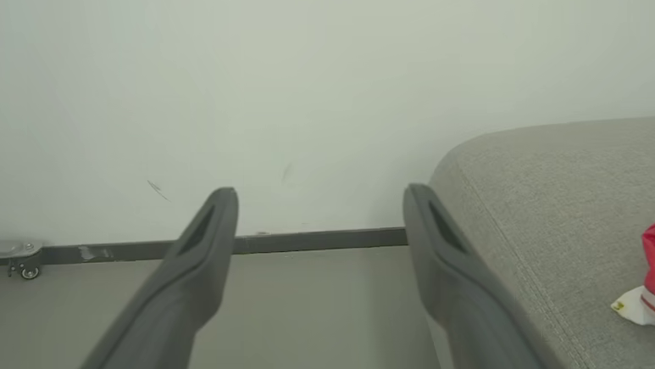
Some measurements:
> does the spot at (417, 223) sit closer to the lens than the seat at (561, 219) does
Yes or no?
yes
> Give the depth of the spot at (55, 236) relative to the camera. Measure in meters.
0.912 m
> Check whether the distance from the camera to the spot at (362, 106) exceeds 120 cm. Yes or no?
no
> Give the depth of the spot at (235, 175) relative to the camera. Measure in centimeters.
84.4 cm
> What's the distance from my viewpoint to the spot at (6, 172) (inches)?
32.9 in
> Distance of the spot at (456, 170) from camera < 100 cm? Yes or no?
yes
